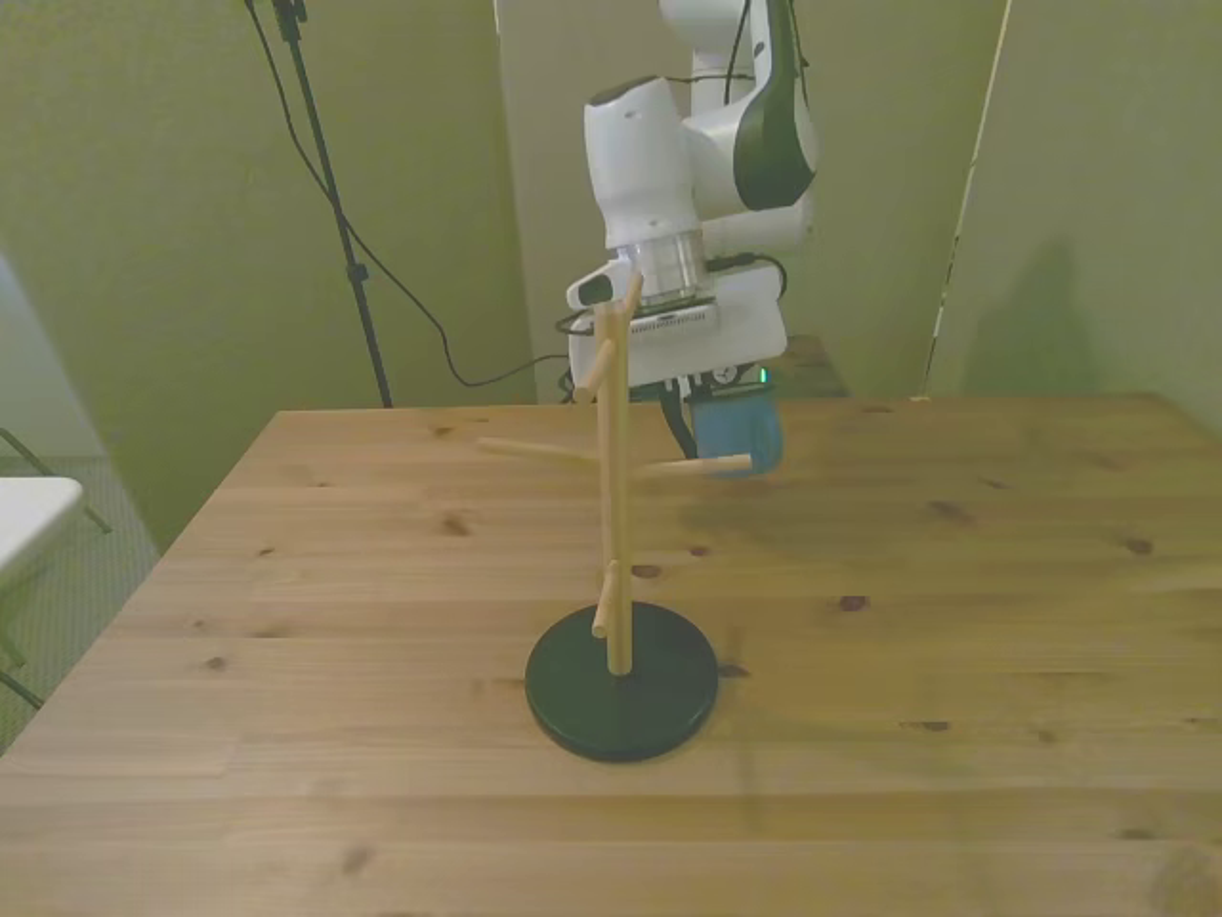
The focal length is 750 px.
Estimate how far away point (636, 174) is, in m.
0.61
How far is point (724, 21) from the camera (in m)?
0.74
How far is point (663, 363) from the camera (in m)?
0.69
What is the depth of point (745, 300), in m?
0.66
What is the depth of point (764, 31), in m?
0.69
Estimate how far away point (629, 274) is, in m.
0.64
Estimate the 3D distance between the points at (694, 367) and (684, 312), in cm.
5.1
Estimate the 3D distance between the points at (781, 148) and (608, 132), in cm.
14.8
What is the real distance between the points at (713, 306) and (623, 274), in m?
0.09
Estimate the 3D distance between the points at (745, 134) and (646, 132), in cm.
9.5
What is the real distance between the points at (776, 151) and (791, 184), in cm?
3.2
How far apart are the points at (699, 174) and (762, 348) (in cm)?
16.5
